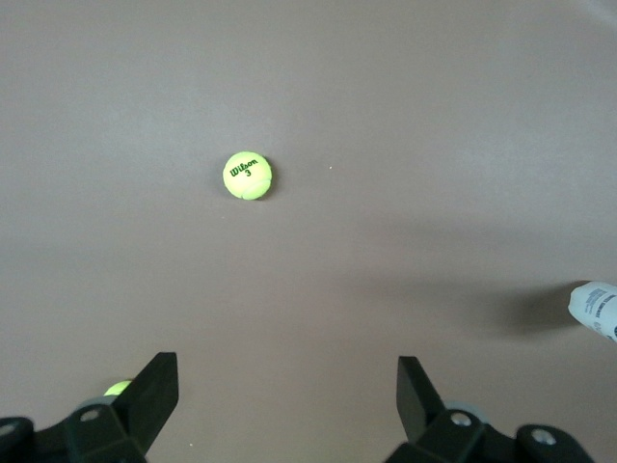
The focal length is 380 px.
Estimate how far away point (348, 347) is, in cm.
61.4
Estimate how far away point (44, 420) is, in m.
0.64
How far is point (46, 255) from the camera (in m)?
0.60
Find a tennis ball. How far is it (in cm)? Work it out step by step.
Position in the image: (247, 174)
Opposite edges: (223, 175), (271, 175)
Apparent span = 271 − 223 = 48 px
Real span ≈ 6.7 cm
Depth = focal length × real span ÷ apparent span = 380 × 6.7 ÷ 48 = 53.0 cm
